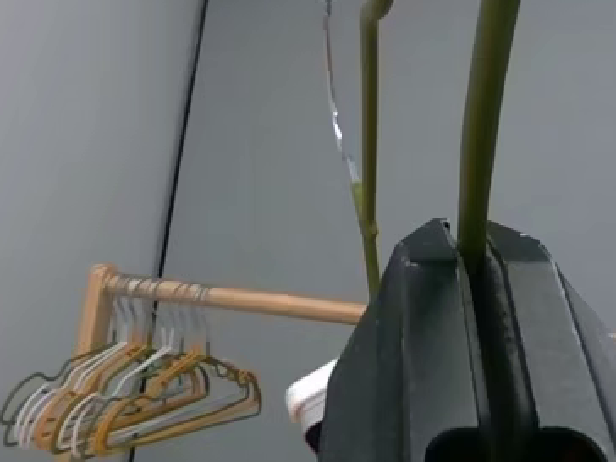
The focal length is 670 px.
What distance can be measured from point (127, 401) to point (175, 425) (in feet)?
0.28

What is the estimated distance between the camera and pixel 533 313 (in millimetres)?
69

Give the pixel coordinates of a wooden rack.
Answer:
(352, 312)

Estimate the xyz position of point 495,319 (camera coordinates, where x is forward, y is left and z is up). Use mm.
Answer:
(71, -20, -10)

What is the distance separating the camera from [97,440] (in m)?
0.72

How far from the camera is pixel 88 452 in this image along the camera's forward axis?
2.356ft

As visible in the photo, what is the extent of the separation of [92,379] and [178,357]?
101 millimetres

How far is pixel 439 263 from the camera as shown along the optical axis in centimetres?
7.6

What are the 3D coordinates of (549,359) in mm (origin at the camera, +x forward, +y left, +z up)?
(65, -24, -13)

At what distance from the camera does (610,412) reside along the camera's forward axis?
0.201 feet

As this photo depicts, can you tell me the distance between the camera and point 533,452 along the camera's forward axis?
61 mm

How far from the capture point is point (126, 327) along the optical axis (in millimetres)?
861

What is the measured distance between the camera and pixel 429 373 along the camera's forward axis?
0.06m

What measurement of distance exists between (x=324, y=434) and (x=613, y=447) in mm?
27
